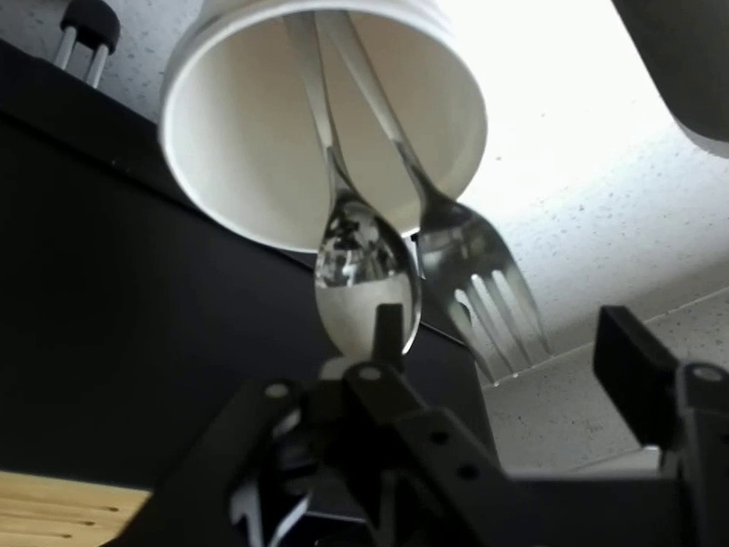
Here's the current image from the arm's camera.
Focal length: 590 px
Compare the spoon at (352, 310) with the cup at (244, 142): which one is closer to the camera? spoon
Compare pixel (233, 357) with pixel (488, 260): which one is closer to the camera? pixel (488, 260)
Compare pixel (251, 511) with pixel (617, 32): which one is closer to the camera? pixel (251, 511)
Compare pixel (383, 252) with pixel (681, 415): which one is closer to the camera? pixel (681, 415)
For this image, determine the depth of pixel (480, 57). Measure in metres. 0.275
Measure pixel (488, 260) to the spoon at (352, 310), straight line. Measure in metres. 0.041
